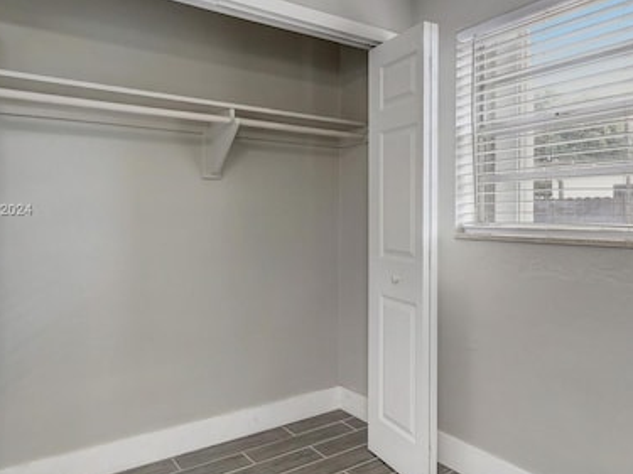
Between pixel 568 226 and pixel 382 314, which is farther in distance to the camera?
pixel 382 314

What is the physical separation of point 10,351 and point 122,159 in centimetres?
98

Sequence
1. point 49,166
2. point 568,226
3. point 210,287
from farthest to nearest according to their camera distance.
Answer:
point 210,287 → point 49,166 → point 568,226

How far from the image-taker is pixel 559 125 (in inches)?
82.2

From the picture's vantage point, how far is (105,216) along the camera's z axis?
2.64 m

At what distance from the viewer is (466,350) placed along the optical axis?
8.39 feet

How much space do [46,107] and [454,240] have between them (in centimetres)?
196

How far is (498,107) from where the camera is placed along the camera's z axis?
7.76 ft

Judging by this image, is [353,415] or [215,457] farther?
[353,415]

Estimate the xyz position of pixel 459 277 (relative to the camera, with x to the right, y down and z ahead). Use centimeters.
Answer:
(70, 20, 257)

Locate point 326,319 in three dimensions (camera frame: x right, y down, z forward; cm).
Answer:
(7, 52, 340)

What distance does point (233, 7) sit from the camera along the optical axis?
2260 millimetres

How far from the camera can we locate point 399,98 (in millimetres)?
2496

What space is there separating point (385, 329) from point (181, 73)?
5.61 feet

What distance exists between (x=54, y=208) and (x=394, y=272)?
62.6 inches

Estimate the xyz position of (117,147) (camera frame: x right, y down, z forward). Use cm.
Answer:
(-96, -44, 265)

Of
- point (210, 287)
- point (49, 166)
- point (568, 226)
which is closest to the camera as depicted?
point (568, 226)

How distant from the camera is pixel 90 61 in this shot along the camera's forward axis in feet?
8.45

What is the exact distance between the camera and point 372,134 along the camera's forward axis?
271 centimetres

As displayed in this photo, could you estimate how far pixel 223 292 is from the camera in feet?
9.87

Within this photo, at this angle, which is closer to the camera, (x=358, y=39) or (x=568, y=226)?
(x=568, y=226)

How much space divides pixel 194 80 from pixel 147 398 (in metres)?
1.67

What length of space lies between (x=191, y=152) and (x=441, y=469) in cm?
204
